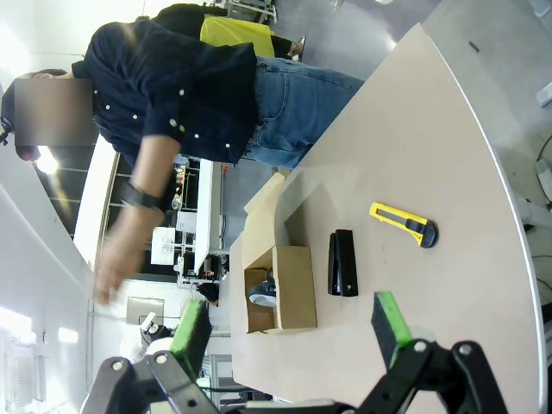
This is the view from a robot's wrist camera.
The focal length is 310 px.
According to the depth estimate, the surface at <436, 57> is 381 millimetres from the camera.
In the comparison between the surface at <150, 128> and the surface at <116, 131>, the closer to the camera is the surface at <150, 128>.
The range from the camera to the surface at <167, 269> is 6174 millimetres.
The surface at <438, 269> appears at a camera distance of 365 millimetres.
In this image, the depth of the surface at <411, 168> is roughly 430 millimetres.
